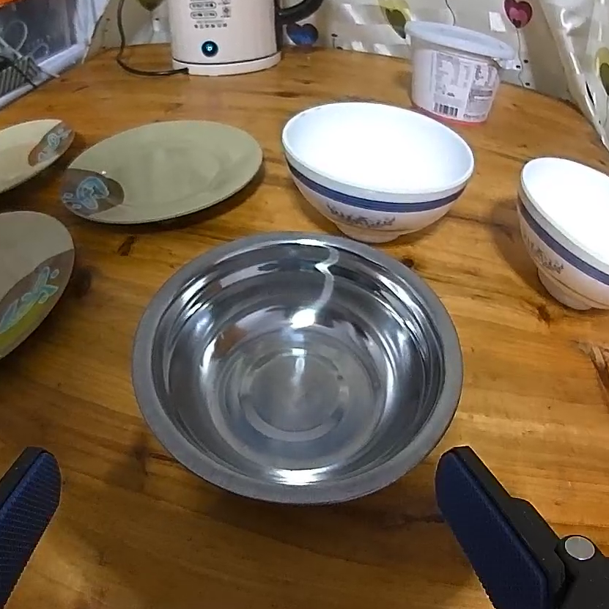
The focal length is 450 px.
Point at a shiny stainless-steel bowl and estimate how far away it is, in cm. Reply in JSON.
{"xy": [297, 366], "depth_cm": 20.9}
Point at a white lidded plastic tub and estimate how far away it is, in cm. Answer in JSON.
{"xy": [459, 72], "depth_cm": 34.8}
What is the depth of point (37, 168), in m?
0.334
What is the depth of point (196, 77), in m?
0.495
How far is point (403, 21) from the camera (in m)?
0.541
